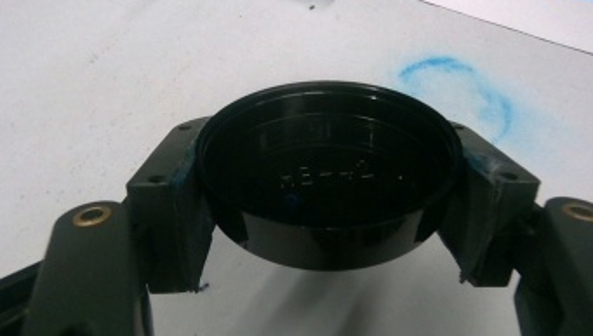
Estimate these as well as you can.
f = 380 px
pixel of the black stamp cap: (329, 171)
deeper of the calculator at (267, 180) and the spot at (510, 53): not in view
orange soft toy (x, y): not in the image
